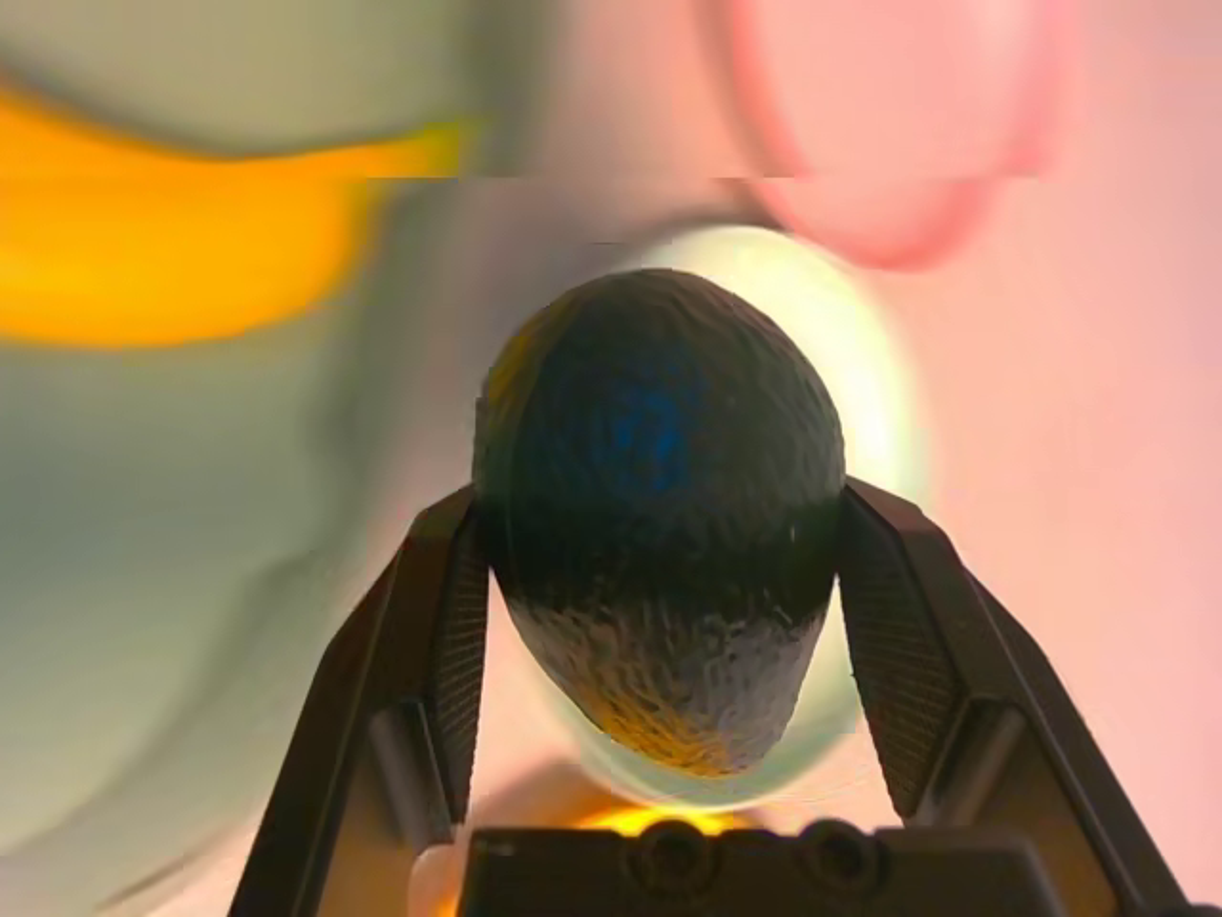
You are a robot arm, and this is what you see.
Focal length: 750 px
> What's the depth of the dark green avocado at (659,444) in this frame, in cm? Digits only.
9.5
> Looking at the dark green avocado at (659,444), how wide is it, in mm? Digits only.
51
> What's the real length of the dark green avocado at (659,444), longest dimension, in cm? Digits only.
7.3
